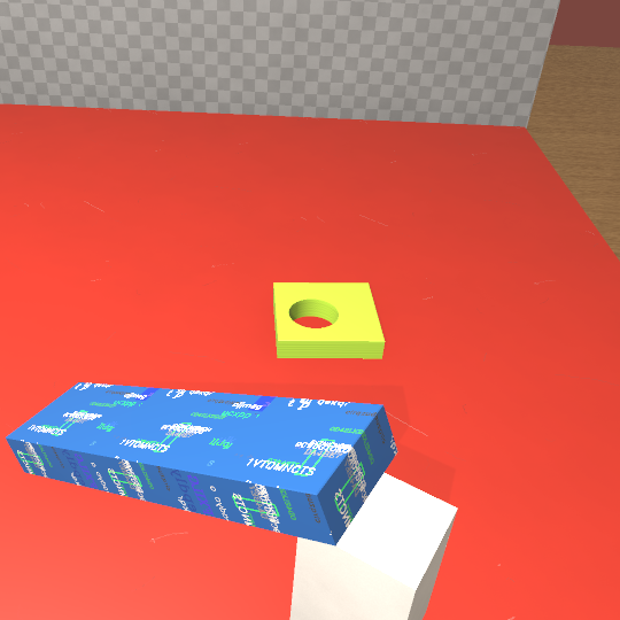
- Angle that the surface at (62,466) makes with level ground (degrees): 90
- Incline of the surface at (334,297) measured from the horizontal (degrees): 1
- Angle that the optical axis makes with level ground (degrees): 36
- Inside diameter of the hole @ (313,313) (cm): 4.0
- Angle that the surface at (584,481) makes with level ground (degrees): 0
